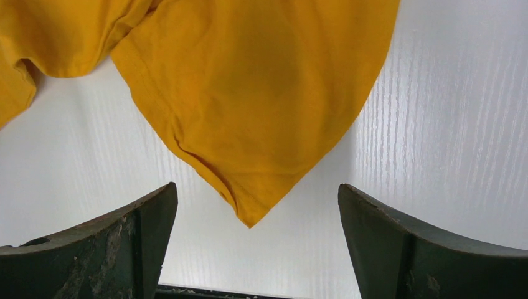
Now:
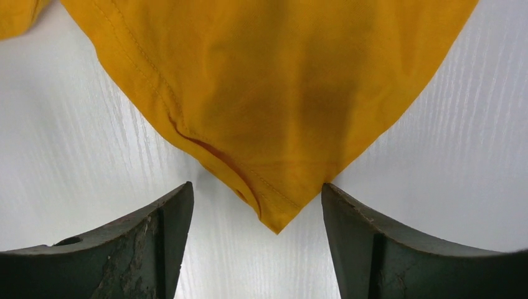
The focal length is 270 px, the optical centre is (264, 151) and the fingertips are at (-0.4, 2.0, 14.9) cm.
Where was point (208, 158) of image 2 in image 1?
[201, 167]
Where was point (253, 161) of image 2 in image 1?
[232, 171]
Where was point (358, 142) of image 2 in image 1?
[306, 161]
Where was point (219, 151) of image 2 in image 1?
[208, 163]
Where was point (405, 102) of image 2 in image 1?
[338, 132]
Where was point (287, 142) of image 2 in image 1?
[256, 158]
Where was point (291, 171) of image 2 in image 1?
[260, 180]
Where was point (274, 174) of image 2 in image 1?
[248, 182]
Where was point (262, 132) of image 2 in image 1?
[238, 150]
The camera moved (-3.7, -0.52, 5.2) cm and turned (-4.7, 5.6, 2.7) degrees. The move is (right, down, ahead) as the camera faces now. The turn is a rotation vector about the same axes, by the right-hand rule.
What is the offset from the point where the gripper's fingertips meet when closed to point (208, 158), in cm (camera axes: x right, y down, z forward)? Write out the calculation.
In image 1: (201, 167)
Lens distortion: small
With the camera's turn undone = (201, 167) rotated by (4.7, -5.6, -2.7) degrees = (173, 149)
Shift in x = 173 - 208 = -35 px
Pixels from centre = 173 - 264 = -91 px
Depth = (focal length * move right - pixels from centre * move ahead) / shift = (270 * (-3.7) - (-91) * 5.2) / (-35) = (-999 - (-473.2)) / (-35) = -525.8 / (-35) = 15.0 cm
Right of the camera = (x - centre x) * depth / focal length = (208 - 264) * 15.0 / 270 = -3.1 cm
Down from the camera = (y - centre y) * depth / focal length = (158 - 151) * 15.0 / 270 = 0.4 cm
Offset = (right, down, depth) - fingertips = (-3.1, 0.4, 15.0) - (-0.4, 2.0, 14.9) = (-2.7, -1.6, 0.1) cm
Between the fingers? maybe
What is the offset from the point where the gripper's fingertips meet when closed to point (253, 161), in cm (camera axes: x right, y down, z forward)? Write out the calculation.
In image 1: (232, 171)
Lens distortion: small
With the camera's turn undone = (232, 171) rotated by (4.7, -5.6, -2.7) degrees = (205, 151)
Shift in x = 205 - 253 = -48 px
Pixels from centre = 205 - 264 = -59 px
Depth = (focal length * move right - pixels from centre * move ahead) / shift = (270 * (-3.7) - (-59) * 5.2) / (-48) = (-999 - (-306.8)) / (-48) = -692.2 / (-48) = 14.4 cm
Right of the camera = (x - centre x) * depth / focal length = (253 - 264) * 14.4 / 270 = -0.6 cm
Down from the camera = (y - centre y) * depth / focal length = (161 - 151) * 14.4 / 270 = 0.5 cm
Offset = (right, down, depth) - fingertips = (-0.6, 0.5, 14.4) - (-0.4, 2.0, 14.9) = (-0.2, -1.5, -0.5) cm
Between the fingers? maybe
